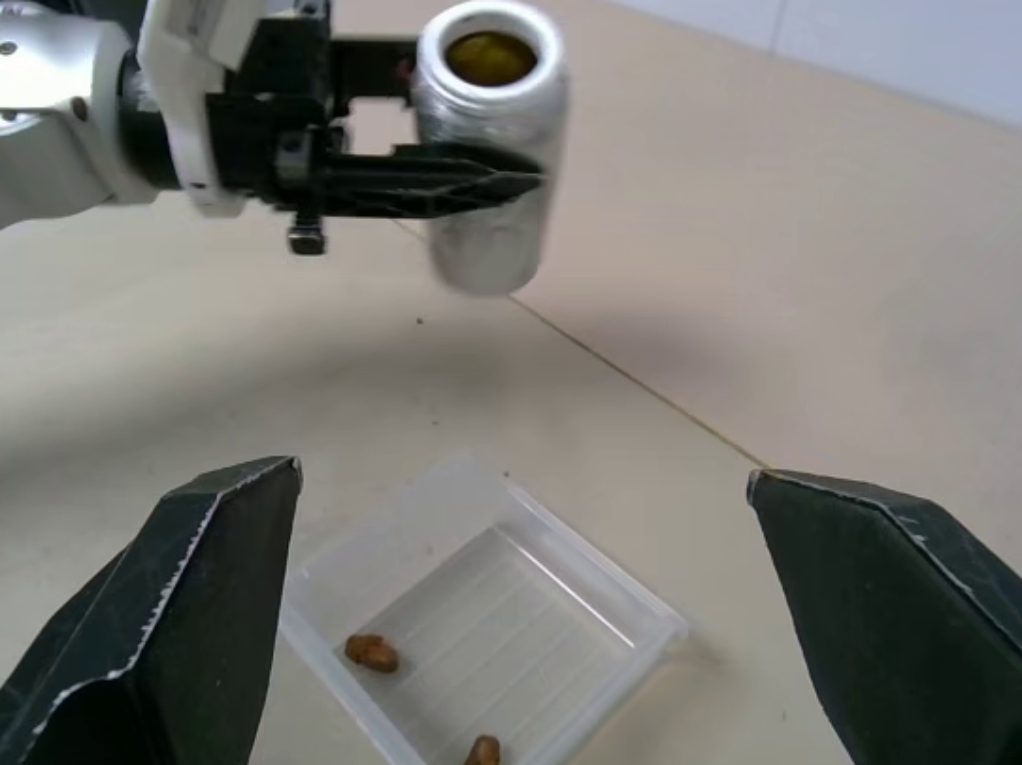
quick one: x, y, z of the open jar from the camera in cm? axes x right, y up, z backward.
(0.7, 8.6, -22.8)
